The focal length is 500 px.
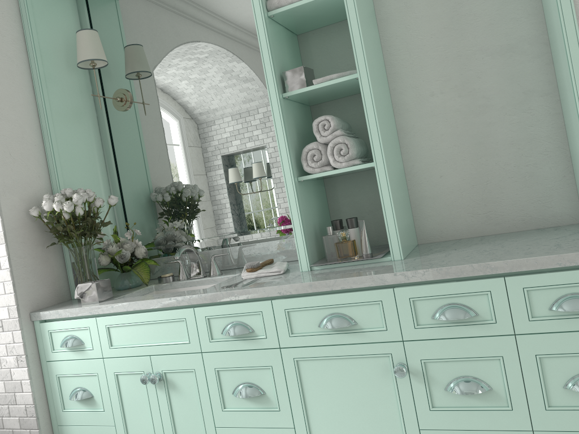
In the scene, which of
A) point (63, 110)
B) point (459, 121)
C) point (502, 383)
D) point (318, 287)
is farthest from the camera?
point (63, 110)

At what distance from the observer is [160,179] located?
322 centimetres

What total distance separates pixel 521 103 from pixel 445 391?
139cm

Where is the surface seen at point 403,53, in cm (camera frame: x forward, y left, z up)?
(260, -59, 74)

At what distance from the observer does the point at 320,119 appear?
7.84ft

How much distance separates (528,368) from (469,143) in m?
1.13

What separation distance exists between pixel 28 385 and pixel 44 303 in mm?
432

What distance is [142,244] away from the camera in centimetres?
331

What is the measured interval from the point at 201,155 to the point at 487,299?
6.22ft

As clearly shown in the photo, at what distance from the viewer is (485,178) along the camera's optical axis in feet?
8.14

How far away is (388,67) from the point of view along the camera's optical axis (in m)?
2.63

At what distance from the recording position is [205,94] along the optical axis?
3056mm

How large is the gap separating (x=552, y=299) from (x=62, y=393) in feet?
7.99

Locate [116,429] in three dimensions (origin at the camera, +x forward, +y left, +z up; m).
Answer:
(2.55, 0.88, -1.19)

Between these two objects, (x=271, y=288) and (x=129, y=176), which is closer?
(x=271, y=288)

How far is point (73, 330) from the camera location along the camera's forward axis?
2.62 meters

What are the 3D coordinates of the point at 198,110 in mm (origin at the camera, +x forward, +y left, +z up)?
(3080, 558, 526)

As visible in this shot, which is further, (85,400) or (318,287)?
(85,400)

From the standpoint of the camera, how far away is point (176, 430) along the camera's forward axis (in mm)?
2414

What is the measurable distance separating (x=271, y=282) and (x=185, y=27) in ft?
5.72

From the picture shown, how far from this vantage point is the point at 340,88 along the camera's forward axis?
2472 mm

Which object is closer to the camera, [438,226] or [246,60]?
[438,226]

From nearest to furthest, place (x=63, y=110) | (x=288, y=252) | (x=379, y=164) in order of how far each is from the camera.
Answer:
(x=379, y=164), (x=288, y=252), (x=63, y=110)
